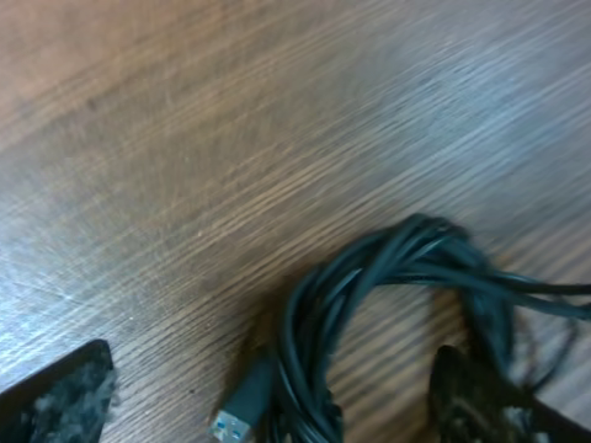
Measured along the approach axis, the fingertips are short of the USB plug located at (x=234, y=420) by 20 millimeters.
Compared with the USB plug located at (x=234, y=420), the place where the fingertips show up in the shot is higher.
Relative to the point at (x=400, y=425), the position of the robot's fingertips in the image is higher.
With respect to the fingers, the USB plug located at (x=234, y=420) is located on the left.
